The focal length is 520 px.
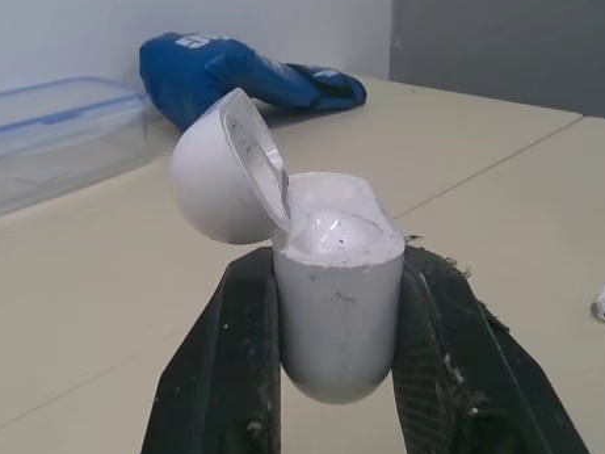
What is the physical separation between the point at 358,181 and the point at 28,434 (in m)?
0.211

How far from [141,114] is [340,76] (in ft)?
0.980

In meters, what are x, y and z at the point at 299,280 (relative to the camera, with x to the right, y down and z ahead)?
(-0.001, 0.008, 0.075)

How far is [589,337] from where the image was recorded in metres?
0.261

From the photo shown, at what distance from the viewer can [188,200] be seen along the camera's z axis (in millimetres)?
76

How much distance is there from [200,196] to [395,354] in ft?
0.131

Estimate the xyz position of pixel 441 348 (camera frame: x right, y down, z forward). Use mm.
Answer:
(18, 16, 65)

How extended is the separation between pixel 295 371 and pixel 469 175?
431 millimetres

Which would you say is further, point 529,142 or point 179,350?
point 529,142

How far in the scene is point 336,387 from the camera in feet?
0.262

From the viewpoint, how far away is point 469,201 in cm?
42.5

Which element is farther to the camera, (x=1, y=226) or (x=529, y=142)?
(x=529, y=142)

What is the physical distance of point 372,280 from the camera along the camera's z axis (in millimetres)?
74

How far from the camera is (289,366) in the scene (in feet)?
0.269

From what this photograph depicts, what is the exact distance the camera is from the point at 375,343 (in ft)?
0.258

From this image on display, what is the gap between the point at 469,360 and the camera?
2.52 inches

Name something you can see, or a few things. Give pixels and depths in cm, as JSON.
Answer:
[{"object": "open case", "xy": [339, 297], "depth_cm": 7.4}]

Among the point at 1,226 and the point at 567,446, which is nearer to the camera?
the point at 567,446
